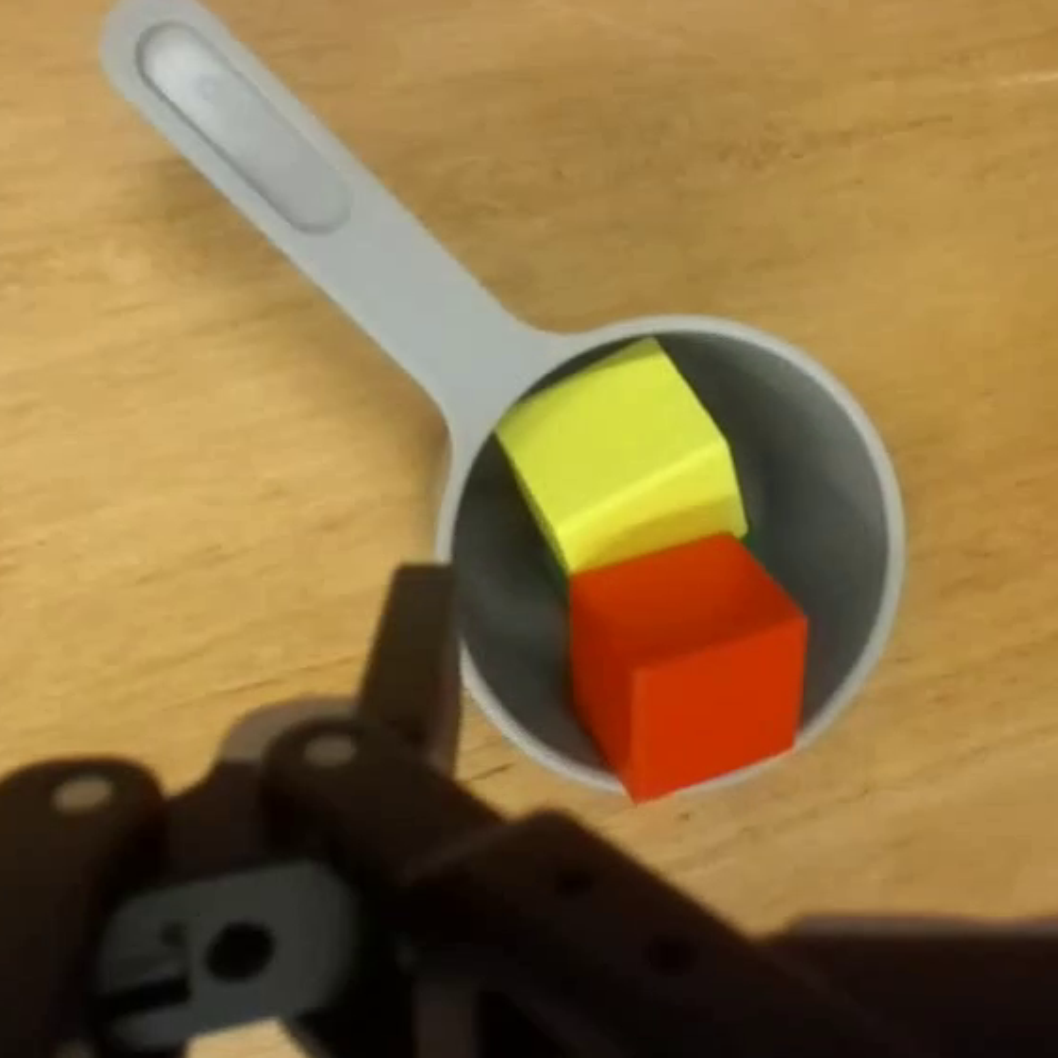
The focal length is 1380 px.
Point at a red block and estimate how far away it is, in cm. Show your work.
Location: (683, 615)
Edge pixels: (654, 553), (727, 771)
Span in pixels = √((727 - 654)² + (771 - 553)²) = 230 px
True span ≈ 4.0 cm
Distance from the camera = focal length · true span / span in pixels = 1380 · 4.0 / 230 = 24.0 cm
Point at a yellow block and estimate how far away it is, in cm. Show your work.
Location: (615, 446)
Edge pixels: (537, 514), (714, 426)
Span in pixels = √((714 - 537)² + (514 - 426)²) = 198 px
True span ≈ 3.5 cm
Distance from the camera = focal length · true span / span in pixels = 1380 · 3.5 / 198 = 24.4 cm
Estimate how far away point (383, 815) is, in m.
0.106
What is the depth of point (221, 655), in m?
0.288
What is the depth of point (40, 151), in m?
0.265
